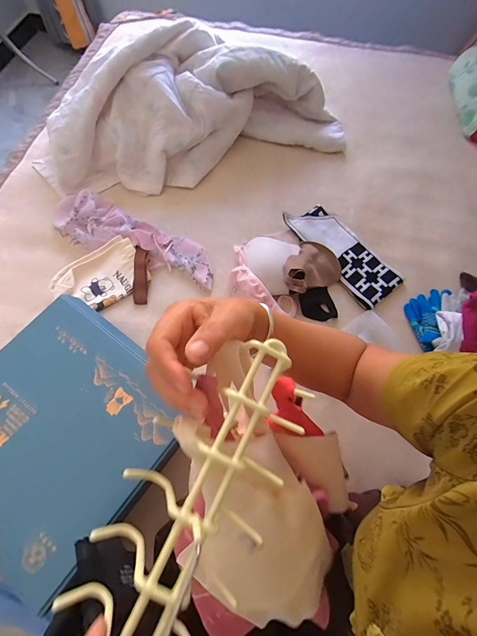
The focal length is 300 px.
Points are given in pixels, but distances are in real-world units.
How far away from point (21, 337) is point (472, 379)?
2.013 feet

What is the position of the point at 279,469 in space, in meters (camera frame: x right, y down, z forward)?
(0.042, 0.152, 0.300)

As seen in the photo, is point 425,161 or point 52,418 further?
point 425,161

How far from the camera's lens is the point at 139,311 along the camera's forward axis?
0.677m

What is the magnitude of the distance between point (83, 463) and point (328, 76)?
1293 millimetres

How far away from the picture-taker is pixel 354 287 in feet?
2.264

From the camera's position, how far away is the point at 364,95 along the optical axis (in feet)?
3.042

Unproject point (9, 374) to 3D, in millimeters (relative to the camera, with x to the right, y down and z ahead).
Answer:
(-372, 92, 484)

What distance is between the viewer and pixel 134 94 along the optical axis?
0.716 m

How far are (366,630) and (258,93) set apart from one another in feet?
3.467

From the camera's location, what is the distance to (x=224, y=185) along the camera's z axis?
816 millimetres

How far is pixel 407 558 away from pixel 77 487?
42.6cm

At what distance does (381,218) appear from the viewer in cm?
82.8

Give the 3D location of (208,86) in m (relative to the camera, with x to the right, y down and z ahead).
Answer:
(-0.072, -0.560, 0.715)

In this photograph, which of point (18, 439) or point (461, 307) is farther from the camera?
point (461, 307)

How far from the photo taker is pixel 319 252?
0.699m

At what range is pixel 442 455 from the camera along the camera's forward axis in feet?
0.702

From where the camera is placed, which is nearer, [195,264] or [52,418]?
[52,418]

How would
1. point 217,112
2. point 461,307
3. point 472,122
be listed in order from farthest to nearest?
point 472,122 > point 217,112 > point 461,307

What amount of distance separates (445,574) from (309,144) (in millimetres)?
979

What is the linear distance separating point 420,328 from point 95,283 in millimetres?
739

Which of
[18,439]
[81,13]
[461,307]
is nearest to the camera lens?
[18,439]

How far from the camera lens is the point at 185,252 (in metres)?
0.709
